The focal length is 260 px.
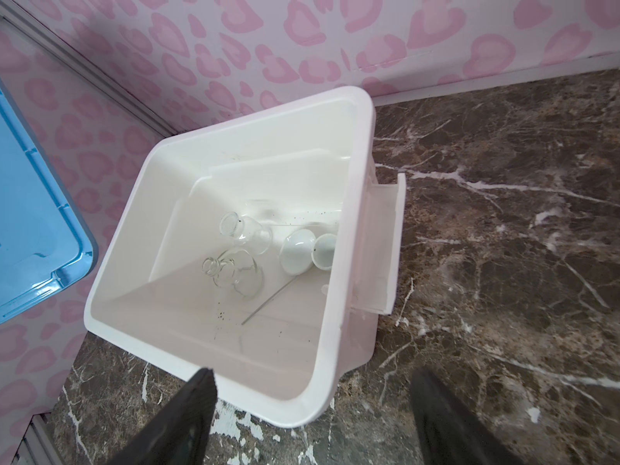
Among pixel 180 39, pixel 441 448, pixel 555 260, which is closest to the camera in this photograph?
pixel 441 448

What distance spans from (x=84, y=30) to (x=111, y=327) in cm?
58.7

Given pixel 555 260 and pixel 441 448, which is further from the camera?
pixel 555 260

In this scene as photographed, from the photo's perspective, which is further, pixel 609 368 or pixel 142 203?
pixel 142 203

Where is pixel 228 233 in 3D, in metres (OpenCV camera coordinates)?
(-0.115, 0.001, 0.367)

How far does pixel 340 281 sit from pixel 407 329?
17.2 centimetres

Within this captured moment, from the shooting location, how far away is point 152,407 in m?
0.435

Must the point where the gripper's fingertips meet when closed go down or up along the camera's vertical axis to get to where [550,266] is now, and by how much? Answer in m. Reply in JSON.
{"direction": "up", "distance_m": 0.020}

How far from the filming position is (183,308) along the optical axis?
1.192 feet

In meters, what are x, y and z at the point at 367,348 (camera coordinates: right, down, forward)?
(0.060, 0.114, 0.272)

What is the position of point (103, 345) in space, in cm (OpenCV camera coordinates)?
(-45.1, 23.1, 56.7)

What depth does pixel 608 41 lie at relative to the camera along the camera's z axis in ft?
0.962

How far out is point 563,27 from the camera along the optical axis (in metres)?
0.294

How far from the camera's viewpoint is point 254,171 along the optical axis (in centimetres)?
35.4

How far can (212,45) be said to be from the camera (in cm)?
46.3

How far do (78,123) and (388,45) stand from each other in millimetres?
712

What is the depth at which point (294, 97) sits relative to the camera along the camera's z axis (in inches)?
20.33

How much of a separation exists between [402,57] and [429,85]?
6.2cm

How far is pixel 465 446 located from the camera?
0.061 metres

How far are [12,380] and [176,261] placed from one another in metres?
0.585

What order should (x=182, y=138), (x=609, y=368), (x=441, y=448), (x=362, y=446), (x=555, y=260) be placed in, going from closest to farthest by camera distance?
(x=441, y=448), (x=609, y=368), (x=555, y=260), (x=362, y=446), (x=182, y=138)

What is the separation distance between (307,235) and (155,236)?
8.03 inches

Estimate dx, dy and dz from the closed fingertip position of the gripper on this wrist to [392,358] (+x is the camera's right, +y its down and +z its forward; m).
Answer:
(0.093, 0.080, 0.194)

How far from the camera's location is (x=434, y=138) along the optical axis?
1.162ft

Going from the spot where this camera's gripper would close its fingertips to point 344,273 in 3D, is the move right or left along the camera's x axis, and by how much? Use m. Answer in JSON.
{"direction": "right", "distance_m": 0.023}

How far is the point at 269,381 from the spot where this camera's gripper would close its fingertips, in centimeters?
10.9

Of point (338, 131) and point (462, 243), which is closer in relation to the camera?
point (338, 131)
